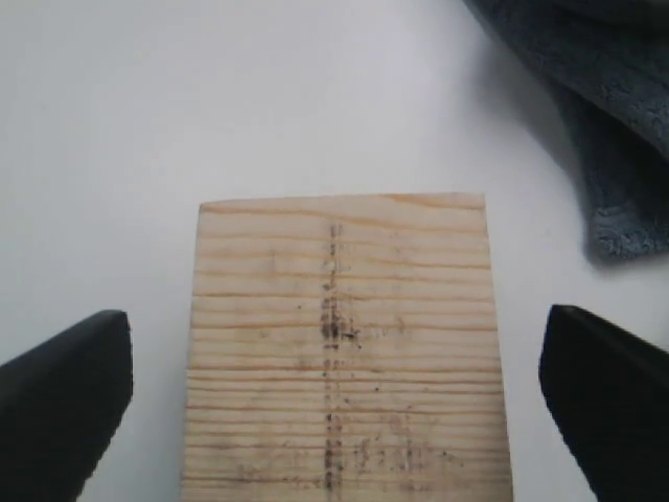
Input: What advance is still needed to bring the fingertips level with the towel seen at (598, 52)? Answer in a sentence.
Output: The remaining forward travel before the fingers are even with the towel seen at (598, 52) is 11.2 centimetres.
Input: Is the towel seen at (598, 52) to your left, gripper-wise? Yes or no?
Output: No
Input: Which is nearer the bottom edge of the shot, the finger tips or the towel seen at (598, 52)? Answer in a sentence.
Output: The finger tips are nearer the bottom of the shot than the towel seen at (598, 52).
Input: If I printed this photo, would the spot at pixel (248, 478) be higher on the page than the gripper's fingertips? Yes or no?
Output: No.
